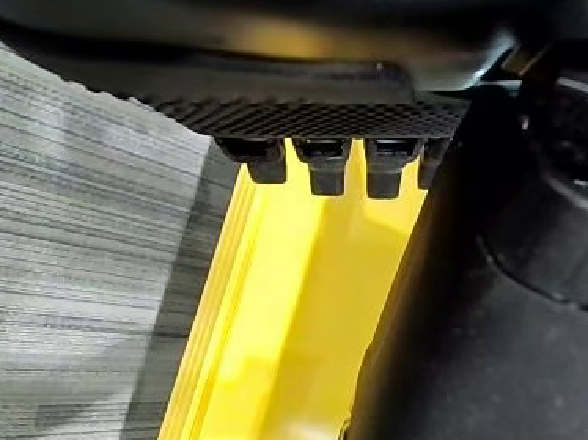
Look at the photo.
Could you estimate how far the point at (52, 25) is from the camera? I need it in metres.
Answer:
roughly 0.055 meters
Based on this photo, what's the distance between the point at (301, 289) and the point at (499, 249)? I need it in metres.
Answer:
roughly 0.489 meters
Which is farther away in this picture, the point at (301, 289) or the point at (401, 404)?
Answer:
the point at (301, 289)
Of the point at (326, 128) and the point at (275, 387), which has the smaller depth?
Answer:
the point at (326, 128)
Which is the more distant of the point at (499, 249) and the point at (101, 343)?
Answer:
the point at (101, 343)
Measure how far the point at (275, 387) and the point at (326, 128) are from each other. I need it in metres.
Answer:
roughly 0.500 meters
